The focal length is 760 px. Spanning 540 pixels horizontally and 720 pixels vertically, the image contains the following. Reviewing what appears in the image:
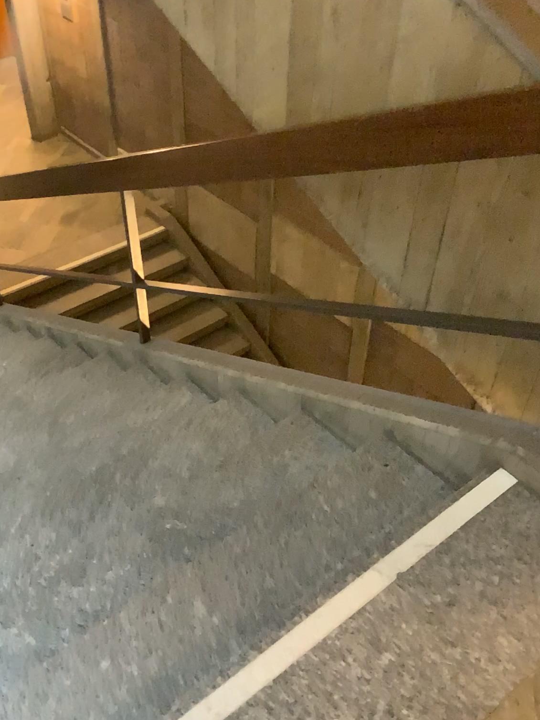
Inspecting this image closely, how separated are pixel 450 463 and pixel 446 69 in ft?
3.03

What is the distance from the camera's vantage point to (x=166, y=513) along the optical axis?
2068 mm

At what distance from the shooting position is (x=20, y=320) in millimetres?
4425

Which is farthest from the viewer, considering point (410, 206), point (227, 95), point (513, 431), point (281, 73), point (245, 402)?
point (245, 402)

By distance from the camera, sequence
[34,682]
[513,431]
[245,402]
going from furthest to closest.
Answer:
1. [245,402]
2. [513,431]
3. [34,682]

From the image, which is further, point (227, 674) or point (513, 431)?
point (513, 431)

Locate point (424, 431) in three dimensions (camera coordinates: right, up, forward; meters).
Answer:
(0.40, -0.19, 1.96)

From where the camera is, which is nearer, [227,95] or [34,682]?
[34,682]

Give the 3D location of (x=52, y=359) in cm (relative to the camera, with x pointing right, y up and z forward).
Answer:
(-107, 0, 371)

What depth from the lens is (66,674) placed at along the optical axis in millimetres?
1556

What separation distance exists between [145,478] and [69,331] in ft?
5.94

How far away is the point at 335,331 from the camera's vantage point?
2413 millimetres

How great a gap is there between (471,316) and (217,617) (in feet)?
3.08

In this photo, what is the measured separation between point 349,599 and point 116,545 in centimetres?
76

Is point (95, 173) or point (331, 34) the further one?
point (95, 173)

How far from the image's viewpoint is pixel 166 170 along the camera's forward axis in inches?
93.4

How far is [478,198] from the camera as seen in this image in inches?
69.2

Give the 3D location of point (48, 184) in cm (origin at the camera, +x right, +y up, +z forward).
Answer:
(-86, 68, 296)

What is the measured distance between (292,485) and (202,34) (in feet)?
4.43

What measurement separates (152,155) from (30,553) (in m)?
1.28

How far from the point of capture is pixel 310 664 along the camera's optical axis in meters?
1.40

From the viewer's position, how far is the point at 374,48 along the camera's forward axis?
5.89 ft

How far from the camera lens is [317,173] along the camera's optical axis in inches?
77.7
